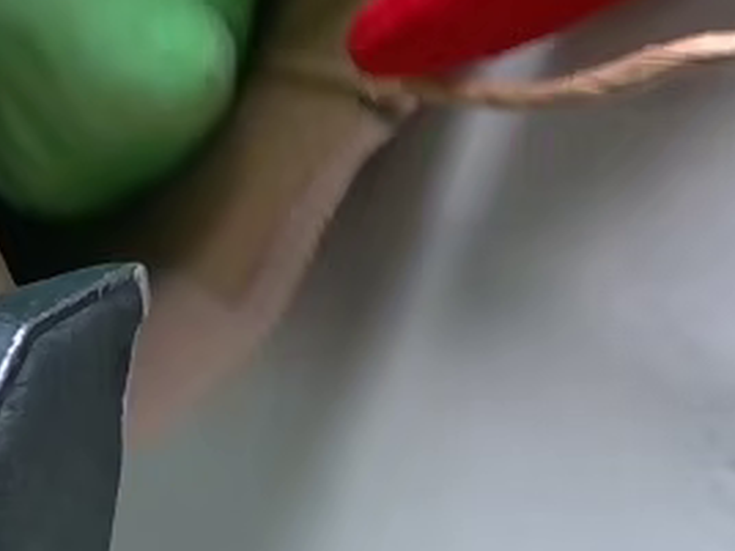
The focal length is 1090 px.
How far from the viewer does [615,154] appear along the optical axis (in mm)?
129

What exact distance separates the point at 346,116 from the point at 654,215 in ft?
0.149

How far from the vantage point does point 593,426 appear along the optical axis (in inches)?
4.93

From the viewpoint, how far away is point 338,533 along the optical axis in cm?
15.2

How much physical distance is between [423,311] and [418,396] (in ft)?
0.038

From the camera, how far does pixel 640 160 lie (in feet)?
0.414

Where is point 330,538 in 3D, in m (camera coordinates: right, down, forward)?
(-0.005, 0.036, 0.153)

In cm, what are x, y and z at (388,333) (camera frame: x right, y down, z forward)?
(0.3, 0.8, 15.2)

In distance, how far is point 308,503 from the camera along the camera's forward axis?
0.514 feet

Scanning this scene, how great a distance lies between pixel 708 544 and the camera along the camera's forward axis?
0.369ft

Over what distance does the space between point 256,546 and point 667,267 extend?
7.6cm

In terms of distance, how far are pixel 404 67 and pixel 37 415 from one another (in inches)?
2.90

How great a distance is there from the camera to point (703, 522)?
113mm

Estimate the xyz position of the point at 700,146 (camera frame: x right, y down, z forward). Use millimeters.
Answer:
(38, -15, 121)

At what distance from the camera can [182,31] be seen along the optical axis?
0.509ft

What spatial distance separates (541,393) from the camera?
0.131 metres
